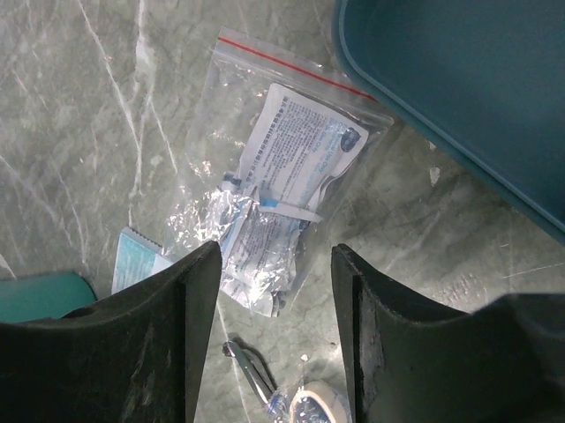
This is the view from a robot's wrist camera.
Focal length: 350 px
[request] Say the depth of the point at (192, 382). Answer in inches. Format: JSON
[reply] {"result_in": 4.3}
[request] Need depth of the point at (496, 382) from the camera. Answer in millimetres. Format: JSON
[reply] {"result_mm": 38}
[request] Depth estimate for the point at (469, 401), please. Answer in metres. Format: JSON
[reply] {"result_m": 0.045}
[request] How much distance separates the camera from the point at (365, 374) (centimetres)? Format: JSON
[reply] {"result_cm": 8.9}
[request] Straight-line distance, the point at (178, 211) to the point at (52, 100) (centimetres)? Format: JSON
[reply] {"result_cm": 11.2}
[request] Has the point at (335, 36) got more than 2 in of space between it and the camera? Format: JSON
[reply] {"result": true}
